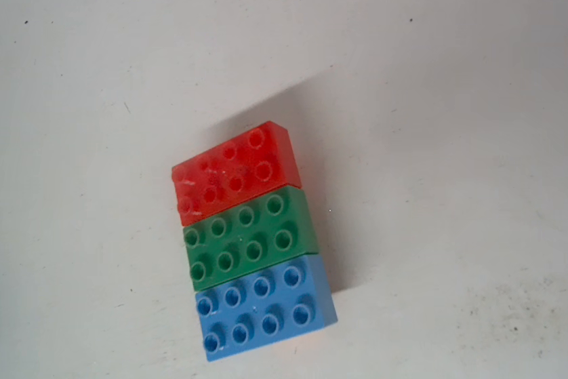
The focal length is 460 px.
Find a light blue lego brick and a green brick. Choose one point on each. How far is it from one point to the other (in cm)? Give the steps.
Light blue lego brick: at (270, 305), depth ≈ 21.3 cm
Green brick: at (260, 232), depth ≈ 22.1 cm
Offset in the image plane ≈ 3.1 cm
Depth offset = 22.1 - 21.3 = 0.8 cm
Total distance = √(offset in the image plane² + depth offset²) = √(3.1² + 0.8²) = 3.2 cm
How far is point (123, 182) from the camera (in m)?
0.307
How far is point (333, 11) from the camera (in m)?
0.269
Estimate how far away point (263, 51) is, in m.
0.282
